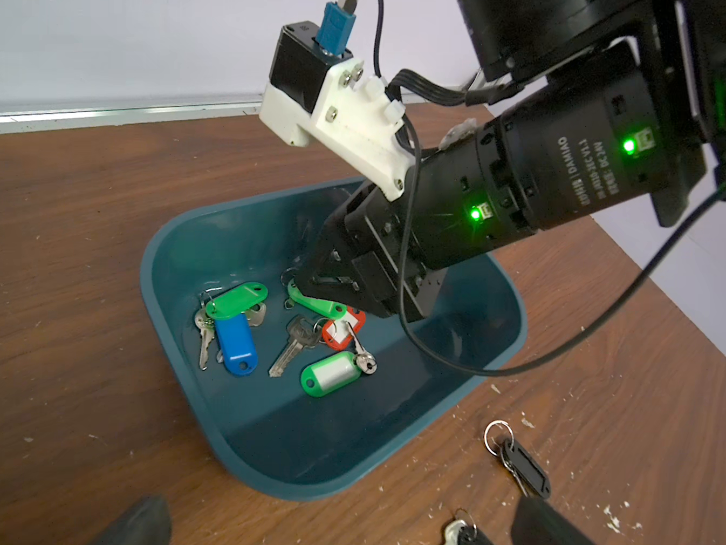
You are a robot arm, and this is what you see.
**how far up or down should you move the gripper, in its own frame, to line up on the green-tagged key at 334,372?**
down 0.075 m

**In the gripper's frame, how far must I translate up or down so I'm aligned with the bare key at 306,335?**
down 0.061 m

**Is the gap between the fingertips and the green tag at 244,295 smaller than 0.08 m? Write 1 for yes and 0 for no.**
0

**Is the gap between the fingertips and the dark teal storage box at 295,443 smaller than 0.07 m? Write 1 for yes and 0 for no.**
0

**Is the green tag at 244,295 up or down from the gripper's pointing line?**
down

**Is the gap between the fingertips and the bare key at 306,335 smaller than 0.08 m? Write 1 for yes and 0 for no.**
0

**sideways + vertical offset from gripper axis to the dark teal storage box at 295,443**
left 0.025 m / down 0.097 m

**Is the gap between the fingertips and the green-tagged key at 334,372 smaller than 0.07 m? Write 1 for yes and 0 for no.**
0

